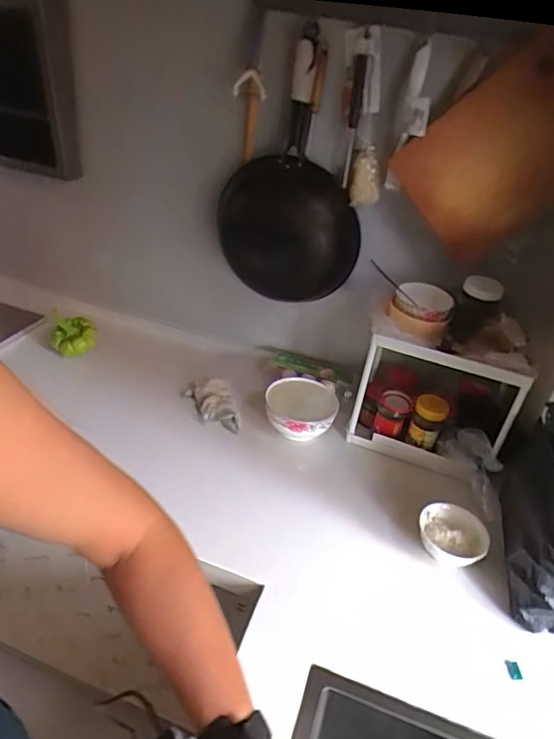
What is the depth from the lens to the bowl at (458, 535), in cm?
88.1
